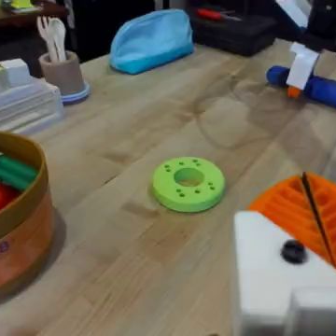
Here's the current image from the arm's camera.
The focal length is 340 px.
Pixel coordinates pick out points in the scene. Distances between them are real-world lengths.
Query: How far off is the point at (x=128, y=65) from the point at (x=119, y=62)?
Result: 2cm
Query: How far off is the point at (x=121, y=49) from the point at (x=210, y=24)?
Result: 26cm
Query: What distance is the point at (x=77, y=29) from the camera at?
Result: 257cm
Query: Is the point at (x=210, y=24) or is the point at (x=325, y=153) the farther one from the camera?
Result: The point at (x=210, y=24)
Query: Say which is more distant from the camera: the point at (x=121, y=49) or the point at (x=52, y=98).
Result: The point at (x=121, y=49)
Query: is the camera less than 120cm away from the point at (x=128, y=65)
Write 1 for yes and 0 for no.
Result: 1
